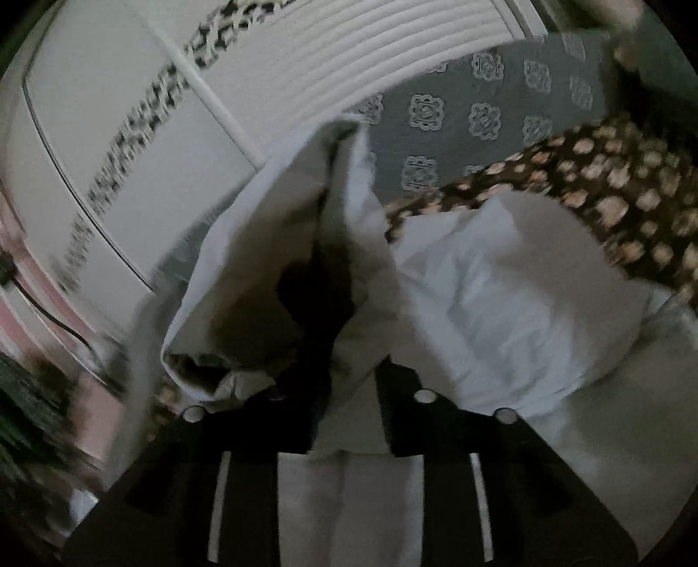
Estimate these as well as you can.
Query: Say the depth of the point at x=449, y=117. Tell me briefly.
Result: Approximately 43.8 centimetres.
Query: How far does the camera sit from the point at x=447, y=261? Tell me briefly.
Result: Close to 25.6 centimetres.
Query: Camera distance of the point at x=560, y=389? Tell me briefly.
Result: It's about 13.6 centimetres away.
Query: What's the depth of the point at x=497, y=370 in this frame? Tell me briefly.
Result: About 17.3 centimetres from the camera.
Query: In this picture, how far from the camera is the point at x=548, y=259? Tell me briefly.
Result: 18.5 centimetres, roughly.
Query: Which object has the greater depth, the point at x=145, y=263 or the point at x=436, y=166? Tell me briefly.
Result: The point at x=145, y=263 is farther.
